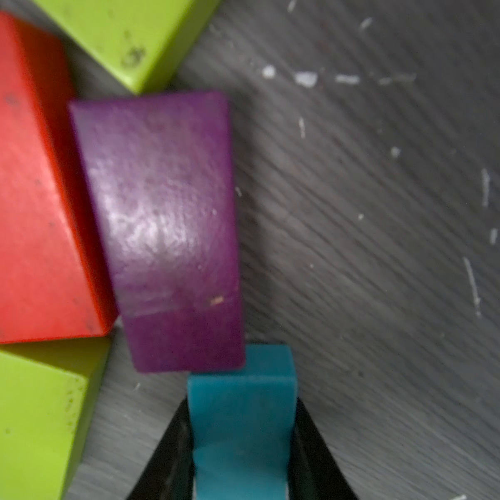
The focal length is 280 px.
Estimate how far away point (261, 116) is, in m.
0.06
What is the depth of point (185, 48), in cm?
5.5
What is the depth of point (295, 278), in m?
0.08
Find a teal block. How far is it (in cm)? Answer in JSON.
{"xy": [241, 405], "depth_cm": 7.6}
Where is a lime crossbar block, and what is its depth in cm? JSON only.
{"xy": [33, 384], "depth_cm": 7.2}
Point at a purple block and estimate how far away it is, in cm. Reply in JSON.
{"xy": [155, 144], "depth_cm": 5.2}
